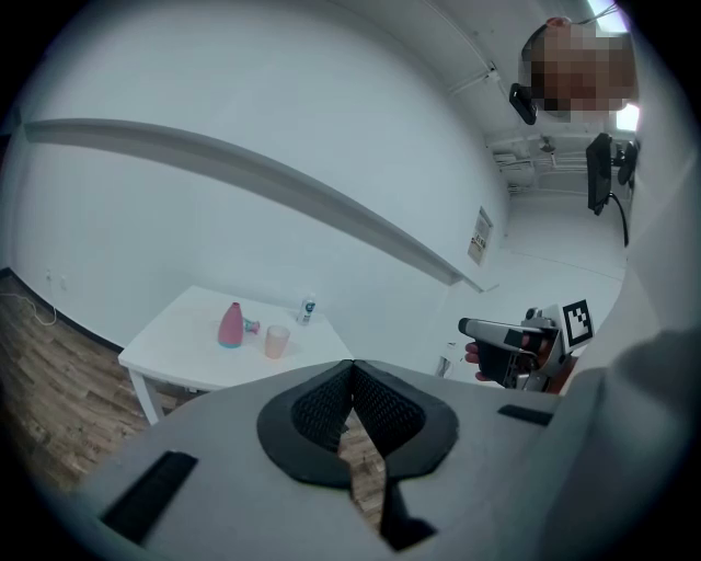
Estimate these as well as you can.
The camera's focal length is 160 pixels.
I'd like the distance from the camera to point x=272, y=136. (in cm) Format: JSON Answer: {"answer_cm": 59.5}
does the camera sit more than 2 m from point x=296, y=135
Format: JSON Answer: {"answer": false}
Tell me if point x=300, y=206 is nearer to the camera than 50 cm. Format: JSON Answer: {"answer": false}
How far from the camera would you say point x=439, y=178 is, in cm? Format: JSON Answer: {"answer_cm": 107.5}
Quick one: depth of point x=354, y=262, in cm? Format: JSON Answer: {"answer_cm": 112.4}
